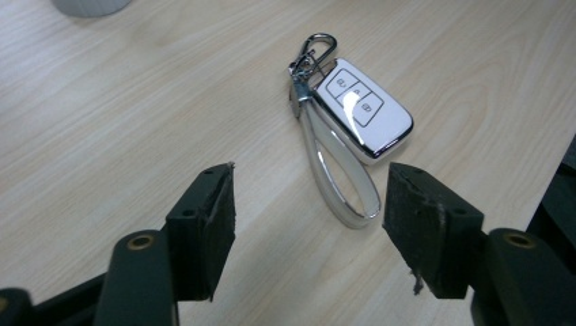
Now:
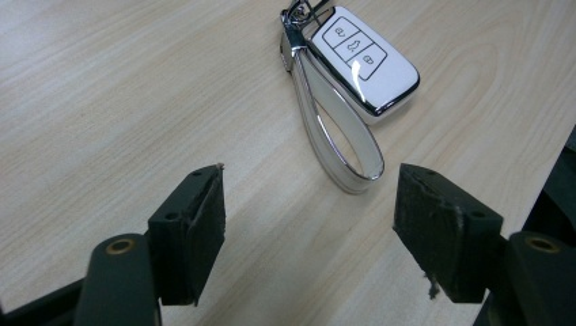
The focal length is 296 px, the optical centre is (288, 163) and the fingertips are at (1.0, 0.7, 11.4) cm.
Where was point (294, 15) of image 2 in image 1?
[301, 66]
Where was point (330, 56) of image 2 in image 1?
[333, 105]
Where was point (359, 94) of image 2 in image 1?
[358, 139]
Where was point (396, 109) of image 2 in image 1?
[393, 150]
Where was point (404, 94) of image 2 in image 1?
[399, 137]
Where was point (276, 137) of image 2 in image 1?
[286, 178]
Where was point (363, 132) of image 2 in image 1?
[361, 173]
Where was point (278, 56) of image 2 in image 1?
[288, 103]
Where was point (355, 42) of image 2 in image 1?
[354, 92]
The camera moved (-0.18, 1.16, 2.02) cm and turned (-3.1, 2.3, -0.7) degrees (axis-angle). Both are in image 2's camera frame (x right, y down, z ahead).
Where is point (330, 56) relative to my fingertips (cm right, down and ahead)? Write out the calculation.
Same point in image 1: (333, 105)
Lens distortion: small
Without the rotation = (333, 105) rotated by (3.1, -2.3, 0.7) degrees = (322, 89)
Parallax in y = 89 − 56 = 33 px
Pixels from centre = 89 − 163 = -74 px
Depth = (focal length × move down − pixels from centre × move ahead) ÷ parallax = (296 × 1.16 − (-74) × 2.02) ÷ 33 = (343.36 − (-149.48)) ÷ 33 = 492.84 ÷ 33 = 14.9 cm
Right of the camera = (x − centre x) × depth ÷ focal length = (330 − 288) × 14.9 ÷ 296 = 2.1 cm
Down from the camera = (y − centre y) × depth ÷ focal length = (56 − 163) × 14.9 ÷ 296 = -5.4 cm
Offset = (right, down, depth) − fingertips = (2.1, -5.4, 14.9) − (1.0, 0.7, 11.4) = (1.1, -6.1, 3.5) cm
Between the fingers? no
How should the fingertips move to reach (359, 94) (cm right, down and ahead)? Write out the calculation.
Same point in image 1: (358, 139)
Lens distortion: small
Without the rotation = (358, 139) rotated by (3.1, -2.3, 0.7) degrees = (346, 124)
Parallax in y = 124 − 94 = 30 px
Pixels from centre = 124 − 163 = -39 px
Depth = (focal length × move down − pixels from centre × move ahead) ÷ parallax = (296 × 1.16 − (-39) × 2.02) ÷ 30 = (343.36 − (-78.78)) ÷ 30 = 422.14 ÷ 30 = 14.1 cm
Right of the camera = (x − centre x) × depth ÷ focal length = (359 − 288) × 14.1 ÷ 296 = 3.4 cm
Down from the camera = (y − centre y) × depth ÷ focal length = (94 − 163) × 14.1 ÷ 296 = -3.3 cm
Offset = (right, down, depth) − fingertips = (3.4, -3.3, 14.1) − (1.0, 0.7, 11.4) = (2.4, -4.0, 2.7) cm
Between the fingers? no
